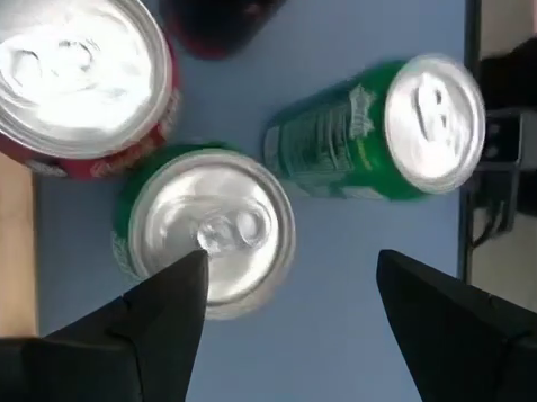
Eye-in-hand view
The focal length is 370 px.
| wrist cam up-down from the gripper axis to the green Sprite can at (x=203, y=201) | Up 0.7 in |
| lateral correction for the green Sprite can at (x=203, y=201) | Left |
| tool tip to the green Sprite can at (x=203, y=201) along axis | 0.5 in |
